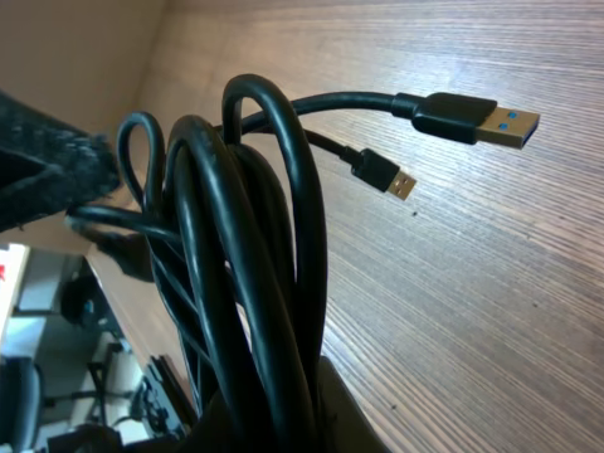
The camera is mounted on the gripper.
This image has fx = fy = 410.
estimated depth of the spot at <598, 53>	251 millimeters
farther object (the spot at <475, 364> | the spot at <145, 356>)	the spot at <145, 356>
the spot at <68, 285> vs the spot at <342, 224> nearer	the spot at <342, 224>
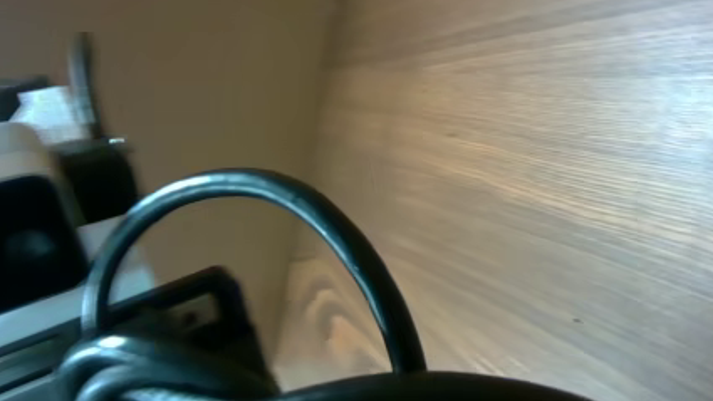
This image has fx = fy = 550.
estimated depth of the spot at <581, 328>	351 millimeters
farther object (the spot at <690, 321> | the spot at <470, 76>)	the spot at <470, 76>
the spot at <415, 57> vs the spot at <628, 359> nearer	the spot at <628, 359>
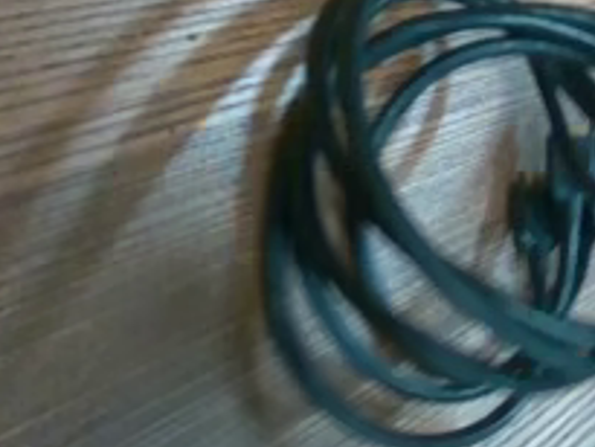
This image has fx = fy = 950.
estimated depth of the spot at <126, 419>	216 millimeters
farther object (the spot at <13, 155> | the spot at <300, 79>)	the spot at <300, 79>
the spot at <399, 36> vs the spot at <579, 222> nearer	the spot at <399, 36>
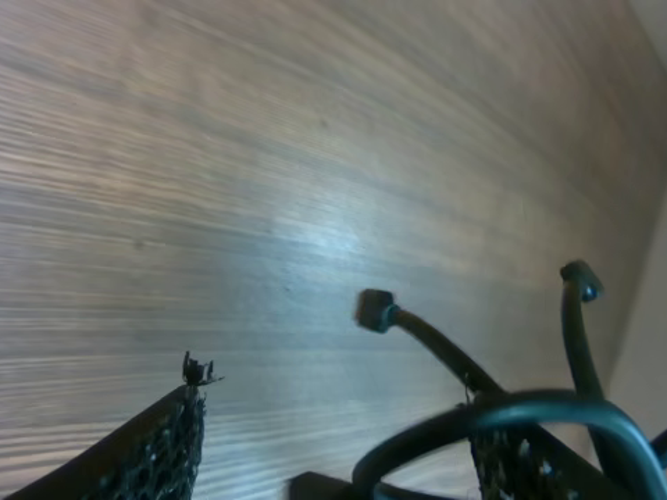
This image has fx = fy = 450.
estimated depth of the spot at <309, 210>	314 millimeters
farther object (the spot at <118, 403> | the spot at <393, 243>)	the spot at <393, 243>
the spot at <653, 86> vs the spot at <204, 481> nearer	the spot at <204, 481>
